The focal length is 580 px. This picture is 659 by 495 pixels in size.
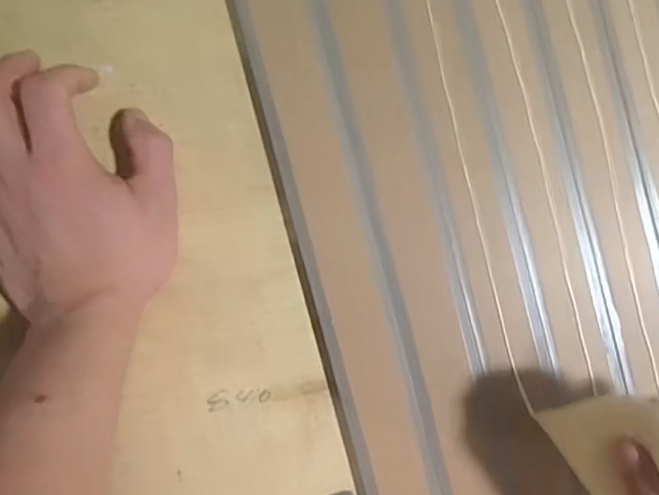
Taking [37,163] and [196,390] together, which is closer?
[37,163]

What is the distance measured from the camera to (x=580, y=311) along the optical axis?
0.35 metres

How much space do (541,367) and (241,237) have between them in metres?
0.21

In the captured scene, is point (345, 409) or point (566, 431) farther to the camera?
point (345, 409)

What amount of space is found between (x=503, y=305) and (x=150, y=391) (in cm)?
22.1

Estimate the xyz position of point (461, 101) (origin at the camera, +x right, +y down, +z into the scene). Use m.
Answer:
(0.084, -0.091, 0.352)

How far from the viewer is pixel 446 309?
35.7cm

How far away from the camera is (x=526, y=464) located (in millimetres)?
354

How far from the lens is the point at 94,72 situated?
1.179ft

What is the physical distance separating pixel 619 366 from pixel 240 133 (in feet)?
0.93

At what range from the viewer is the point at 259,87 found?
0.36 m

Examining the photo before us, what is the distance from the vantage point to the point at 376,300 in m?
0.36

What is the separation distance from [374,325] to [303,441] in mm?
85

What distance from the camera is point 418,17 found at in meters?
0.35

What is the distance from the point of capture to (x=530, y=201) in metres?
0.35

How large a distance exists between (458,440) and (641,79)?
26.4 cm

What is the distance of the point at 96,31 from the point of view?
1.211 feet

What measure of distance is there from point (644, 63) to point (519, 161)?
0.355ft

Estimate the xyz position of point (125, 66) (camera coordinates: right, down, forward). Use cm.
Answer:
(-11.9, -10.9, 36.8)

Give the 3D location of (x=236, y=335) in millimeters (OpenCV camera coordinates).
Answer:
(-54, 54, 371)

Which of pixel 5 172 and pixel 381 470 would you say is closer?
pixel 5 172
